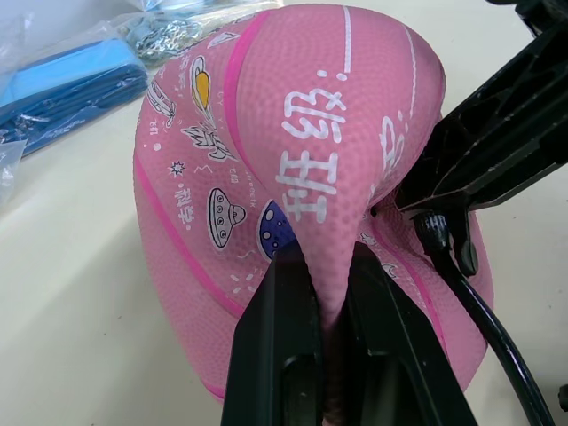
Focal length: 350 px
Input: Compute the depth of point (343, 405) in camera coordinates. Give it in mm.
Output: 67
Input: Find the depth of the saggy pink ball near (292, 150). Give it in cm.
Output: 6.6
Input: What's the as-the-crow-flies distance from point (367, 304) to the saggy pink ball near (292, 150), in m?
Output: 0.031
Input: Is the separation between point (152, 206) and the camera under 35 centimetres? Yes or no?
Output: yes
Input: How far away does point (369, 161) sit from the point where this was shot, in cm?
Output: 6.6
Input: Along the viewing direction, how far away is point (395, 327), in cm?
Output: 5.9
